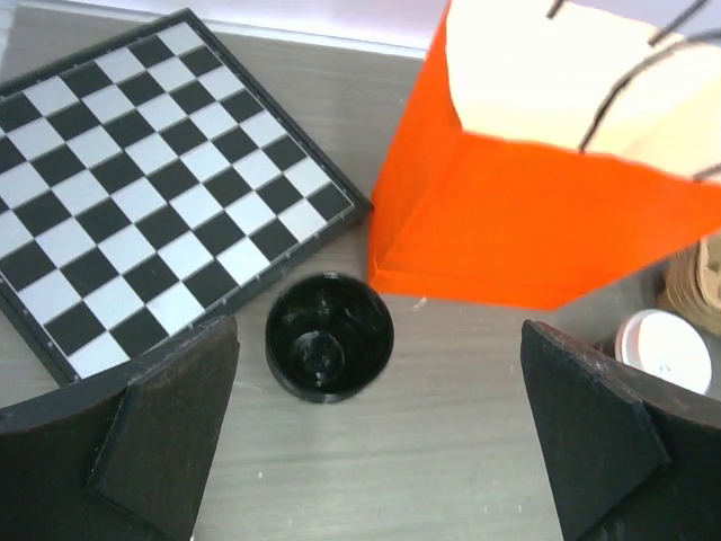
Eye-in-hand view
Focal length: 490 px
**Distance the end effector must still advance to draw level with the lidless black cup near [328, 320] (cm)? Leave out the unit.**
15.0

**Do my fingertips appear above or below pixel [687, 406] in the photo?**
above

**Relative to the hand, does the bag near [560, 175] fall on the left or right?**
right

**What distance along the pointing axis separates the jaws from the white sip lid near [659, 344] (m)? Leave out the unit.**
0.144

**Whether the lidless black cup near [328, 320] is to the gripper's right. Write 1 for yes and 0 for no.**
0

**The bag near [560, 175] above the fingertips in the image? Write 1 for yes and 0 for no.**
1

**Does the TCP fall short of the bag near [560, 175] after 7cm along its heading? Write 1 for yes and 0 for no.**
1

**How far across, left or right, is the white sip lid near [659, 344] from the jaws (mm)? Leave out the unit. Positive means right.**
244

